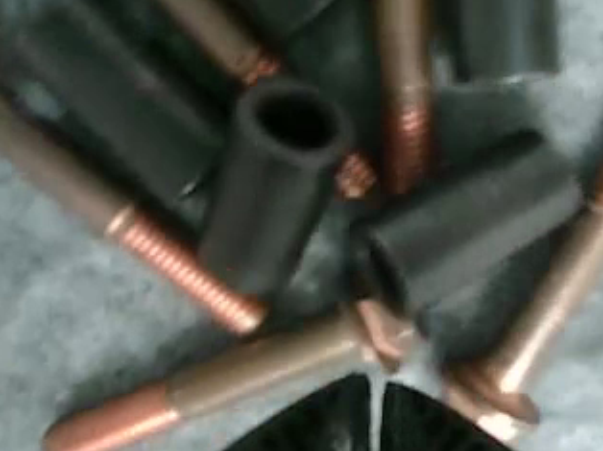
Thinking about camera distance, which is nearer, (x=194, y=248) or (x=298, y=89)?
(x=298, y=89)

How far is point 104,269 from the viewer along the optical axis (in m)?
0.159

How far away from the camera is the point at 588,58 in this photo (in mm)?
137

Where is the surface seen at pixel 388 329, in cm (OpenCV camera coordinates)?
(1.4, 1.7, 14.3)

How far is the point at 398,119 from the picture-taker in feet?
0.457

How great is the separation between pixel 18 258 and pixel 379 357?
0.066m

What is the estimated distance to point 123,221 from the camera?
150 millimetres

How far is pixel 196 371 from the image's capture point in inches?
6.16

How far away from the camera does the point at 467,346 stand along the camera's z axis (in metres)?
0.152

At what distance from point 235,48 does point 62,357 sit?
6.6 cm

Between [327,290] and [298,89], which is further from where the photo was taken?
[327,290]

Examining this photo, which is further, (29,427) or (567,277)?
(29,427)

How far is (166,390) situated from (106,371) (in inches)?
0.51

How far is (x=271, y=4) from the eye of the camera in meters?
0.132

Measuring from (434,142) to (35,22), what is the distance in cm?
6.4

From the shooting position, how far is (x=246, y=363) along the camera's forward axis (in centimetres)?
15.3

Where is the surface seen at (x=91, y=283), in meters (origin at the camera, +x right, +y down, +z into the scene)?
(-0.036, 0.010, 0.160)

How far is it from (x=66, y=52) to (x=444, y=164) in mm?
61

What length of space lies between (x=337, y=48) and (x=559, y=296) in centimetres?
5.5

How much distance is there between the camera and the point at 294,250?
14.0cm

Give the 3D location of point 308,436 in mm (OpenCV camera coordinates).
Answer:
(1, 27, 113)
